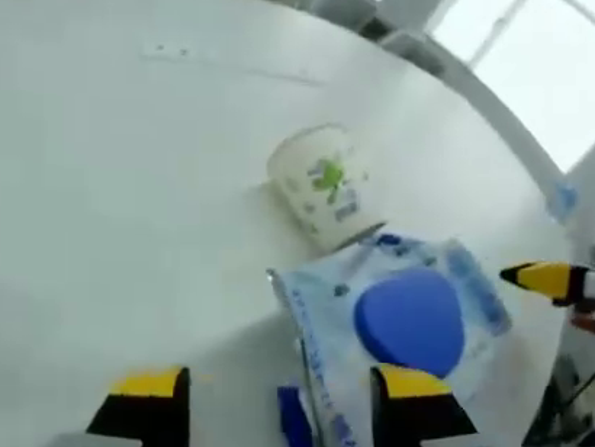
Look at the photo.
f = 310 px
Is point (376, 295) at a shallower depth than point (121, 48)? Yes.
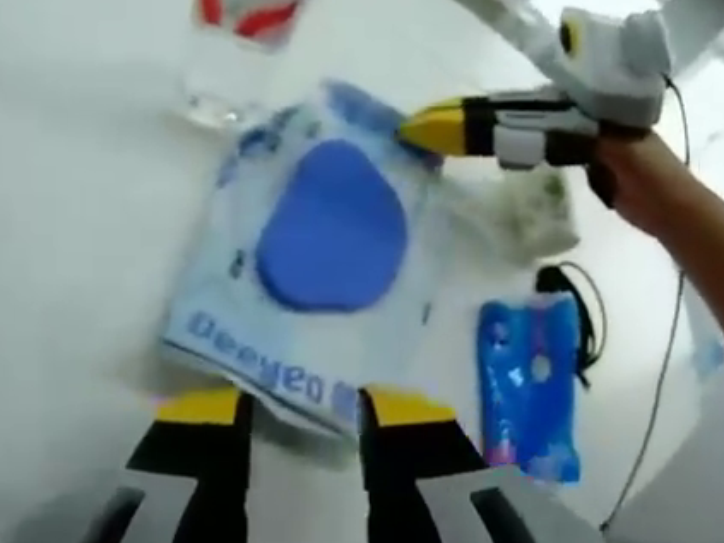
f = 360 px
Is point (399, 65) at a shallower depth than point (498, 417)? No.
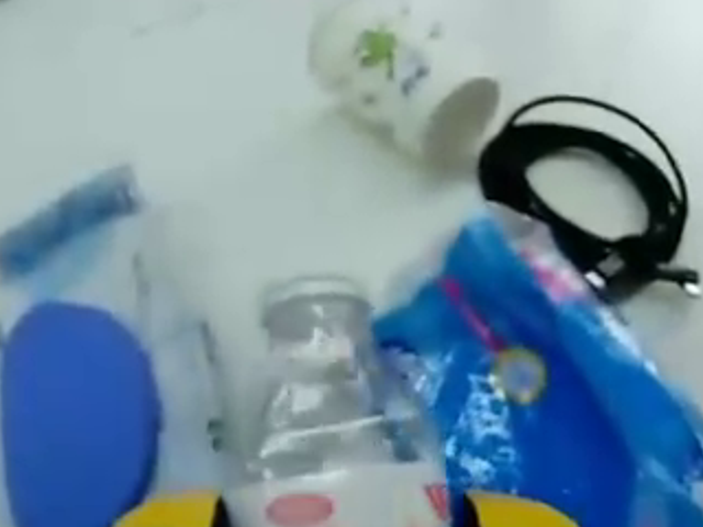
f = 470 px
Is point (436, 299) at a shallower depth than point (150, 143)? Yes.
